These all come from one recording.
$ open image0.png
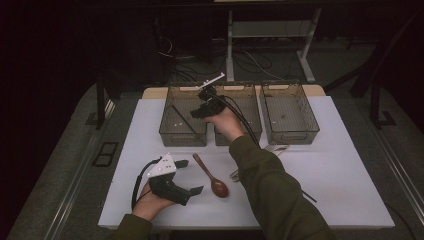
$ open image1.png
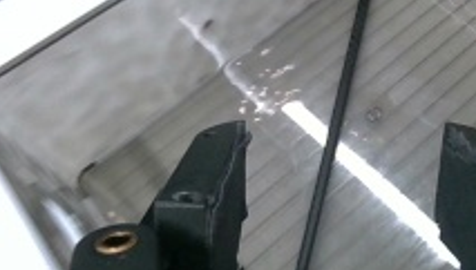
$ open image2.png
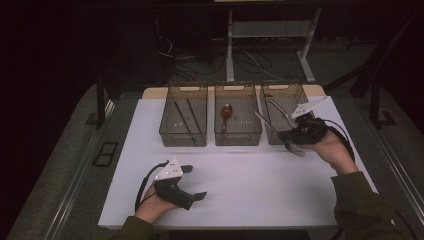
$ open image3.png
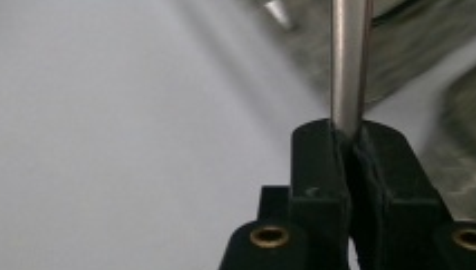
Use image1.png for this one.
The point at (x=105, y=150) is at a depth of 0.247 meters.
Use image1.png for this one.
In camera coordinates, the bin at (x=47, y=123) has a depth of 0.212 meters.
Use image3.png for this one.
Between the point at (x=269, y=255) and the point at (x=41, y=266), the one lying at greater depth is the point at (x=41, y=266).
